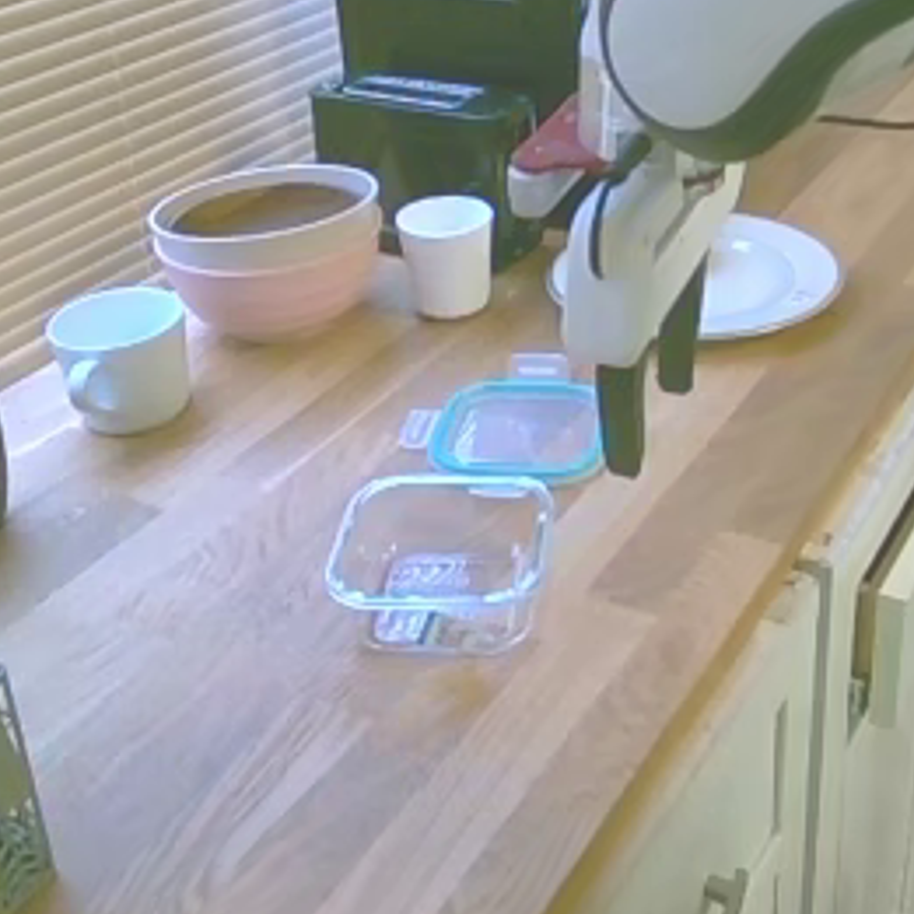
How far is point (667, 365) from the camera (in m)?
0.824
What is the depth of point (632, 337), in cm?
66.1
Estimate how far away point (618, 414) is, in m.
0.738
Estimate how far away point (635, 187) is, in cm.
65.9
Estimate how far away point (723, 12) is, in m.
0.506
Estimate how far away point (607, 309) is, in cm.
65.2
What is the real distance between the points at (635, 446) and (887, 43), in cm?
27.3
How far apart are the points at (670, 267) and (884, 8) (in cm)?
24.4
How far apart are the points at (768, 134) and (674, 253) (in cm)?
17.7
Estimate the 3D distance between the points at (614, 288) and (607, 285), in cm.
0.4
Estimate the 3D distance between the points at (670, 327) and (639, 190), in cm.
17.2
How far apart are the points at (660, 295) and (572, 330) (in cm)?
5.5
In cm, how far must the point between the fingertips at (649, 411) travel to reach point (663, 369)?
4.1
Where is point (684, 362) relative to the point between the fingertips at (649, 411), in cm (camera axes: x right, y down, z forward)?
2.3, -2.7, 2.3
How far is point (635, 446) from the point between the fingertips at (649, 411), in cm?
5.0
